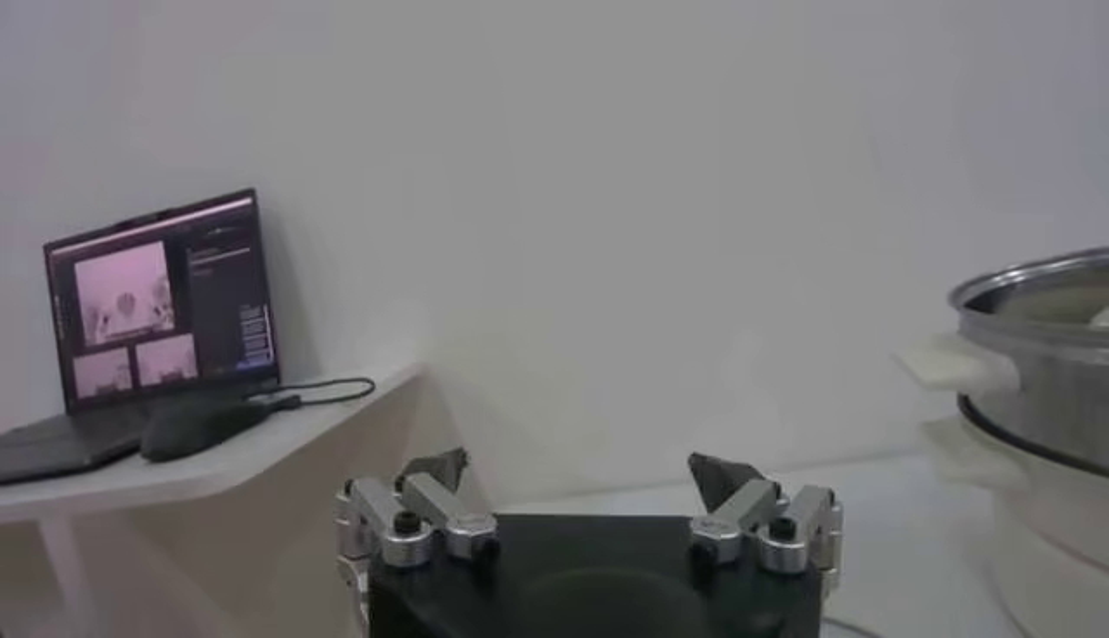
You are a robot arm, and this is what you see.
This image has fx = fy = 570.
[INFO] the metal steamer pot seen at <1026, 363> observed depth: 302 millimeters
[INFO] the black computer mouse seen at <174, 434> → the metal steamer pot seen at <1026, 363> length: 603 millimeters
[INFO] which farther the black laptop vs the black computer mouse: the black laptop
